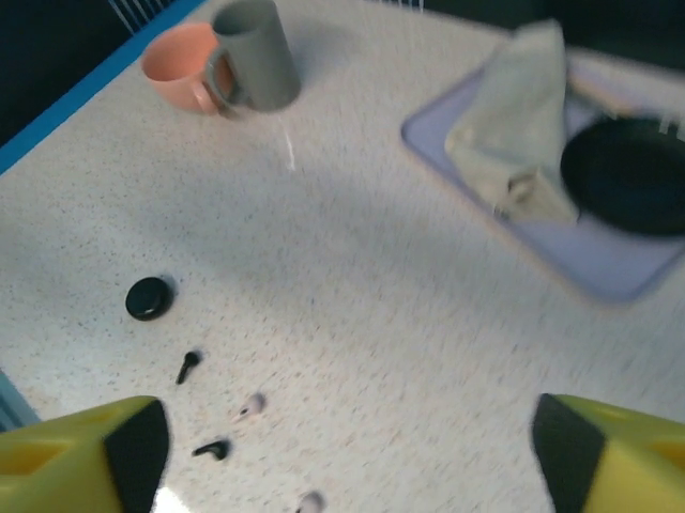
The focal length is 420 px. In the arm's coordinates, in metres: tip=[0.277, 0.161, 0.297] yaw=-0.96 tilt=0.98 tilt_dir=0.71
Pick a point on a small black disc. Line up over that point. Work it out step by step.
Small black disc: pixel (148, 298)
Where the gripper would land: (403, 474)
Error right in the image ≈ -0.255 m
Error up in the image ≈ 0.169 m
Image right, in the arm's axes = (cos(yaw), sin(yaw)) = (cos(-0.96), sin(-0.96)) = (0.574, -0.819)
Image up, in the arm's axes = (-sin(yaw), cos(yaw)) = (0.819, 0.574)
Move = error right · image right + error up · image up = -0.255 · (0.574, -0.819) + 0.169 · (0.819, 0.574) = (-0.008, 0.306) m
Goal = tip + move = (0.277, 0.161) + (-0.008, 0.306) = (0.269, 0.467) m
Distance to move = √((-0.008)² + 0.306²) = 0.306 m
Lined up before moving (within 0.02 m)? 0.306 ≥ 0.02, so no
